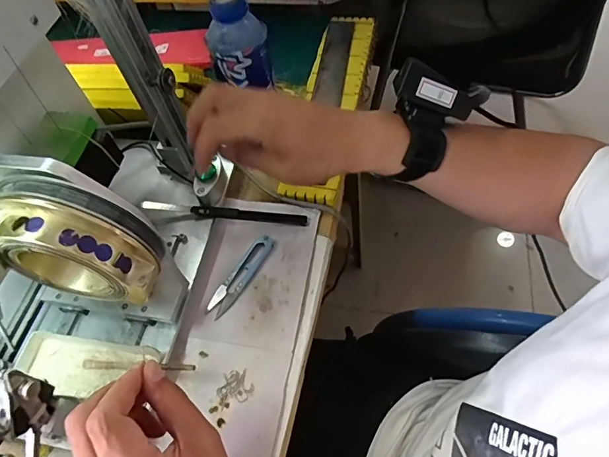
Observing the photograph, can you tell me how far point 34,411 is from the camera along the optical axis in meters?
0.284

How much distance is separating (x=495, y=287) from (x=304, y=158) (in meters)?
0.880

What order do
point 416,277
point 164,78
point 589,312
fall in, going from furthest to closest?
point 416,277 → point 164,78 → point 589,312

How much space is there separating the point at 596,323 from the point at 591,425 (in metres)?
0.070

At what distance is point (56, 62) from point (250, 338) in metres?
0.350

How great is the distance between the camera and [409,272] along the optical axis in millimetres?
1108

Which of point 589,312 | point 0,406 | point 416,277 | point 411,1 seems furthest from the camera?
point 416,277

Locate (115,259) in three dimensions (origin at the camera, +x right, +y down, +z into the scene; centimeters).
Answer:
(-12.8, 2.1, 28.9)

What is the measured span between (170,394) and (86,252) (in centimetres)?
11.2

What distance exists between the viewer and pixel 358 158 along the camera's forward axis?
37.0 centimetres

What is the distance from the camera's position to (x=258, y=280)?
1.460 feet

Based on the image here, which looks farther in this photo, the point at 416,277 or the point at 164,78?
the point at 416,277

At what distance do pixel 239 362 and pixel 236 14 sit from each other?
35.7 centimetres

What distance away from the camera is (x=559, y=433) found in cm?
26.7

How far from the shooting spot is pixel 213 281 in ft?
1.459

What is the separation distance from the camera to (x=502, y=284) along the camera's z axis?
106.5 centimetres

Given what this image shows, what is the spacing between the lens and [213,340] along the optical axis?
41.5cm

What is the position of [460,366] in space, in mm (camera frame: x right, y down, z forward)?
(182, 162, 499)

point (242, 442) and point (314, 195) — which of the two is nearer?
point (242, 442)

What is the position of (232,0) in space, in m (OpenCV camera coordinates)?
(-0.074, -0.236, 0.441)

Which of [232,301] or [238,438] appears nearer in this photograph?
[238,438]

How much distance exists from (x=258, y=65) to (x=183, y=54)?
233 millimetres

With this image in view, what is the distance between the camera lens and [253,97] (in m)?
0.356
